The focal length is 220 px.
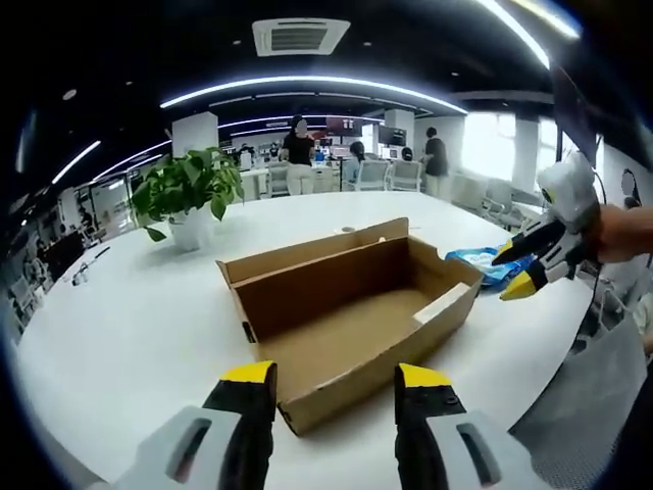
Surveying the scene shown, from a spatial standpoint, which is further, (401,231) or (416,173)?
(416,173)

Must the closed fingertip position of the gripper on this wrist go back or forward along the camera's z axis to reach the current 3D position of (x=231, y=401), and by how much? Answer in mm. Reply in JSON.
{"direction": "back", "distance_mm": 60}

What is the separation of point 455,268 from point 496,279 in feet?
0.50

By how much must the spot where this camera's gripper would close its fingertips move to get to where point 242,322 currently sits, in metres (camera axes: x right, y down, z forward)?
(-0.086, 0.004, 0.060)

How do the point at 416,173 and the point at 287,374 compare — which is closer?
the point at 287,374

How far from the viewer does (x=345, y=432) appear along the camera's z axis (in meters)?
0.16

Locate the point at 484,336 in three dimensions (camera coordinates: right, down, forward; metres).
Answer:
(0.226, 0.109, 0.258)

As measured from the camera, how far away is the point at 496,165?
2991 mm

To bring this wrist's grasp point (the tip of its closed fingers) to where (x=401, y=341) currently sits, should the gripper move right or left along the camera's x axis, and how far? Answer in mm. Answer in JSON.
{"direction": "right", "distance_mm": 62}

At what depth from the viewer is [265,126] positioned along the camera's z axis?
16.299 ft

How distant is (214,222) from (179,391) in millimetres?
721

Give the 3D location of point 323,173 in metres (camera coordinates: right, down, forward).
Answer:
(-0.174, -1.317, 2.891)

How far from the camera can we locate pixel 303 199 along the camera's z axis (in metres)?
0.99

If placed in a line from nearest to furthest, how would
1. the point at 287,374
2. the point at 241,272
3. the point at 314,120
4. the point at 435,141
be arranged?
the point at 287,374 < the point at 241,272 < the point at 435,141 < the point at 314,120

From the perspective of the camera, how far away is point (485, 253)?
0.42m

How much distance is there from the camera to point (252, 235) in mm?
608

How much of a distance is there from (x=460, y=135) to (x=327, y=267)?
519.9cm

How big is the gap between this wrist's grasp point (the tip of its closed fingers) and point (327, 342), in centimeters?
15.5

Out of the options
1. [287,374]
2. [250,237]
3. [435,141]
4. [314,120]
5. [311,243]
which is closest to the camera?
[287,374]

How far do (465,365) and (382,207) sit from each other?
728 millimetres

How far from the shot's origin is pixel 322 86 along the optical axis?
334.3cm

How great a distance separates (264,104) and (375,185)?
12.892ft

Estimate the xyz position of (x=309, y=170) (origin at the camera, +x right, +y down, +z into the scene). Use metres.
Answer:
(-0.349, -1.238, 2.639)

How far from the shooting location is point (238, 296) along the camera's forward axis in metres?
0.21

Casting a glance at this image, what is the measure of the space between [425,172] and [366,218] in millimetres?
2900

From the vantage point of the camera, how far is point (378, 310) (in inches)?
12.71

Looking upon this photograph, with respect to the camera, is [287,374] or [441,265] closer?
[287,374]
